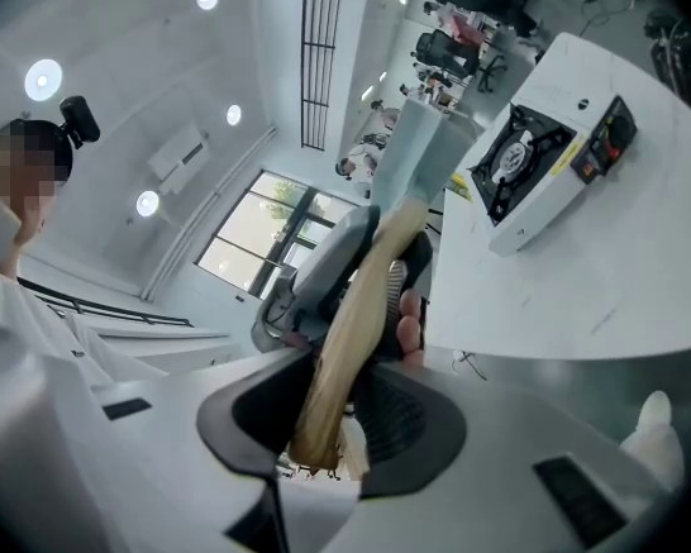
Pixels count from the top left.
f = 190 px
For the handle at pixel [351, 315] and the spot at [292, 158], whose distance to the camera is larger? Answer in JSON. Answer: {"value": "spot at [292, 158]"}
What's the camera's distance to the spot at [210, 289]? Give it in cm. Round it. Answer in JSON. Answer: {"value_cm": 375}
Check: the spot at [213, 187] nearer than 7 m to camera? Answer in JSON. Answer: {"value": true}
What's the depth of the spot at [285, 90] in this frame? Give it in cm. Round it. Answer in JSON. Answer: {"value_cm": 340}
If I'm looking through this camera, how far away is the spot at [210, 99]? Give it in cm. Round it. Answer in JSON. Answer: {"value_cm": 254}
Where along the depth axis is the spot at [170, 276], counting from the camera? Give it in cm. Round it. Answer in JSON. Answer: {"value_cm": 352}
